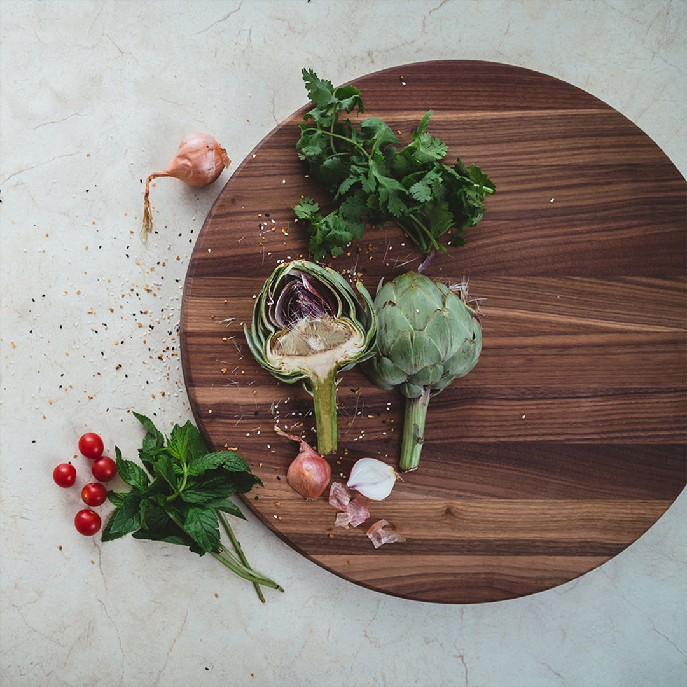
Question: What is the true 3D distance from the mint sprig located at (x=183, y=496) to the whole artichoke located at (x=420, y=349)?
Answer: about 24.1 centimeters

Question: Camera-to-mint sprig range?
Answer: about 68.0 centimeters

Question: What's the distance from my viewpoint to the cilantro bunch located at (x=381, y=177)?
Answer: about 67.7 centimeters

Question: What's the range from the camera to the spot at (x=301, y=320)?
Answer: about 69.9 centimeters

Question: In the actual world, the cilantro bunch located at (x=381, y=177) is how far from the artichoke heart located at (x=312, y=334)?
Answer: about 14.9 centimeters

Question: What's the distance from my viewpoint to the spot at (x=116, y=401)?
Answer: about 76.1 centimeters

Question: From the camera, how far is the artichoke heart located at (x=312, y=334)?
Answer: about 69.7 centimeters

